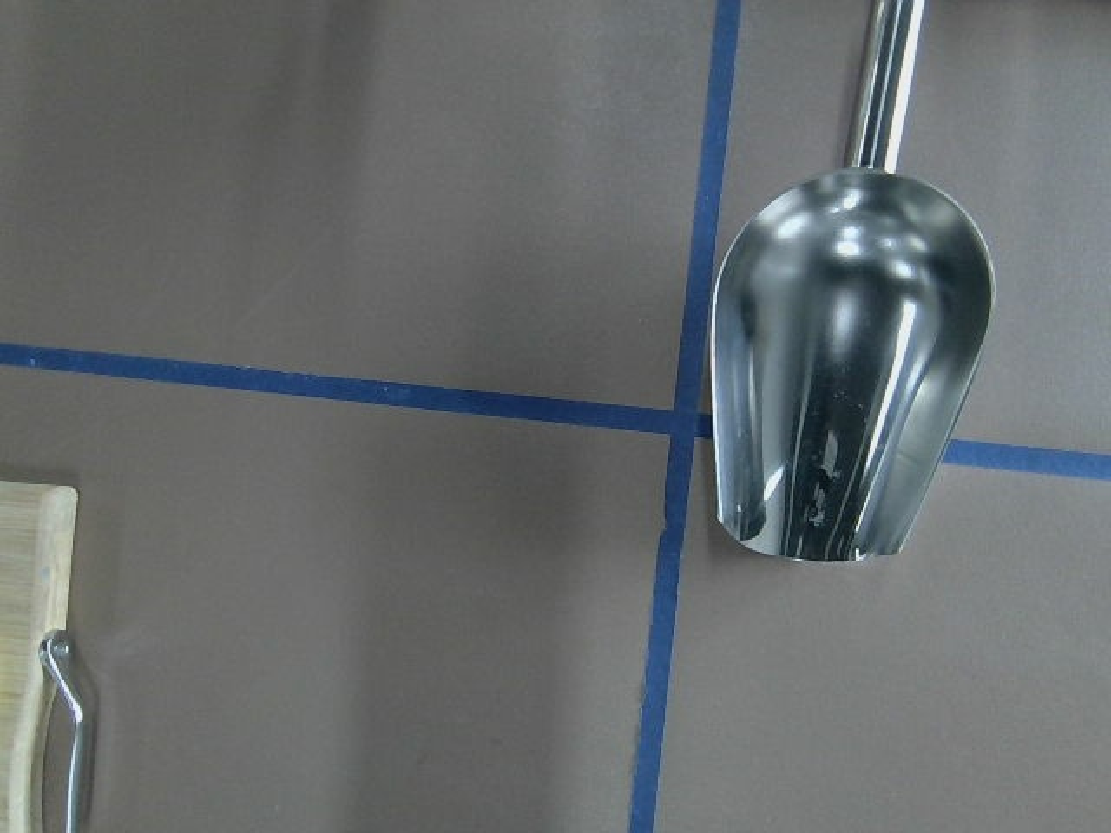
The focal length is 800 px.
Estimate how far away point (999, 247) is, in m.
0.33
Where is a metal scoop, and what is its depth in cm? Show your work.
Position in the image: (848, 373)
Edge pixels: (732, 247), (990, 317)
Span in the image = √((990 − 732)² + (317 − 247)²) = 267 px
Real span ≈ 9.4 cm
Depth = focal length × real span ÷ span in the image = 800 × 9.4 ÷ 267 = 28.2 cm
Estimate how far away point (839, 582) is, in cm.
32.4
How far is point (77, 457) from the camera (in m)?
0.35
